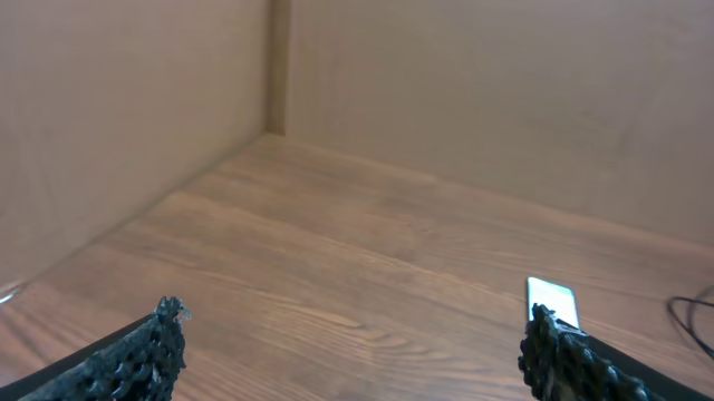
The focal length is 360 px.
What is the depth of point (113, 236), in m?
0.61
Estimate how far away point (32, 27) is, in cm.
43.9
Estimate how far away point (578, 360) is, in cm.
7.3
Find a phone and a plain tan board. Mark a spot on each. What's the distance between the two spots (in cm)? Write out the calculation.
Phone: pixel (549, 294), depth ≈ 62.2 cm
Plain tan board: pixel (135, 78), depth ≈ 59.7 cm
Gap across the image ≈ 79.0 cm
Depth gap = 62.2 - 59.7 = 2.5 cm
Straight-line distance = √(gap across the image² + depth gap²) = √(79.0² + 2.5²) = 79.0 cm
